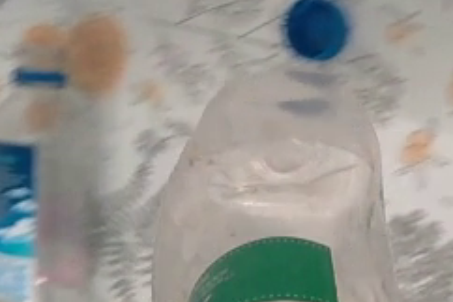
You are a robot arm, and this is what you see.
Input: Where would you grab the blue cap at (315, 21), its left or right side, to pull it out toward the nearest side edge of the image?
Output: right
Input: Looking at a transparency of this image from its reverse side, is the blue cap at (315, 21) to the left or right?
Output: left
